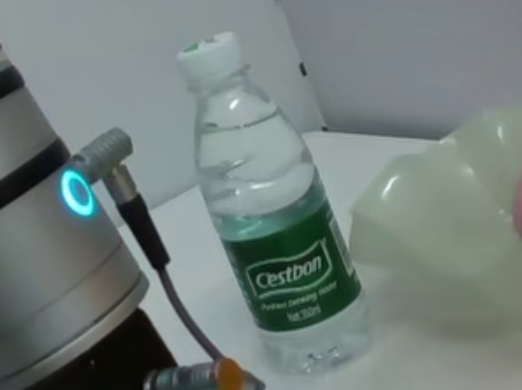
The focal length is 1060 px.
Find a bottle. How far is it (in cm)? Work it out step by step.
Location: (259, 178)
Edge pixels: (203, 41), (332, 364)
Size in the image = √((332 - 203)² + (364 - 41)²) = 348 px
True size ≈ 17.8 cm
Depth = focal length × true size / size in the image = 1060 × 17.8 / 348 = 54.2 cm
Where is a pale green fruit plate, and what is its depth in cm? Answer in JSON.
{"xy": [435, 239], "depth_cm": 59.7}
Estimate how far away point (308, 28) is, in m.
0.955
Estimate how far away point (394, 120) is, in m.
0.897
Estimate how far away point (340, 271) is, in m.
0.535
